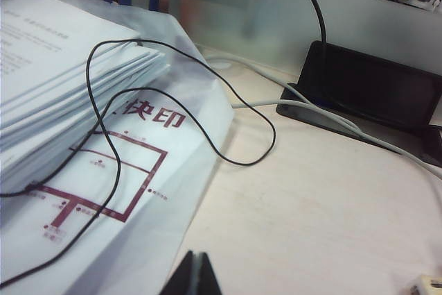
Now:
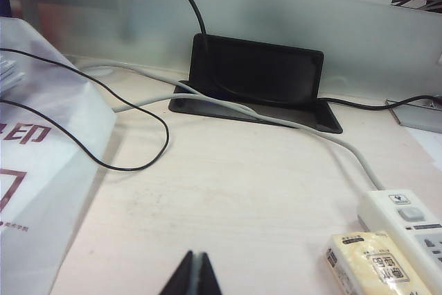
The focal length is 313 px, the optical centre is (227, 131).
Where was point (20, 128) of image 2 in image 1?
[163, 113]
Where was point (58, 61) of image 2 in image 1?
[195, 57]
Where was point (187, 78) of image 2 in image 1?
[296, 81]
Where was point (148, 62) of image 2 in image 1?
[262, 59]
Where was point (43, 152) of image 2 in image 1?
[179, 137]
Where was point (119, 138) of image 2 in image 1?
[233, 132]
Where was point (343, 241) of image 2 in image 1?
[432, 284]
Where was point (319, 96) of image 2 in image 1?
[430, 122]
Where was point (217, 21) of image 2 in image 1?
[337, 30]
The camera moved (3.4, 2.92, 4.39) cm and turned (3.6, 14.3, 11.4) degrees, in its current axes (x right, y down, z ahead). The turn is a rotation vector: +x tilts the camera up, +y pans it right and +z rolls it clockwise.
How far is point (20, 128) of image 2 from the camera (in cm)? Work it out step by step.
In image 1: (163, 113)
Lens distortion: small
Without the rotation = (163, 113) rotated by (-3.6, -14.3, -11.4) degrees = (75, 154)
Disparity in x = 75 - 20 = 55 px
Pixels from centre = 75 - 227 = -152 px
Depth = (focal length * move right - pixels from centre * move ahead) / disparity = (313 * 3.4 - (-152) * 4.39) / 55 = (1064.2 - (-667.28)) / 55 = 1731.48 / 55 = 31.5 cm
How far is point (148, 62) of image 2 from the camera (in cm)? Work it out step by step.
In image 1: (262, 59)
Lens distortion: small
Without the rotation = (262, 59) rotated by (-3.6, -14.3, -11.4) degrees = (171, 81)
Disparity in x = 171 - 148 = 23 px
Pixels from centre = 171 - 227 = -56 px
Depth = (focal length * move right - pixels from centre * move ahead) / disparity = (313 * 3.4 - (-56) * 4.39) / 23 = (1064.2 - (-245.84)) / 23 = 1310.04 / 23 = 57.0 cm
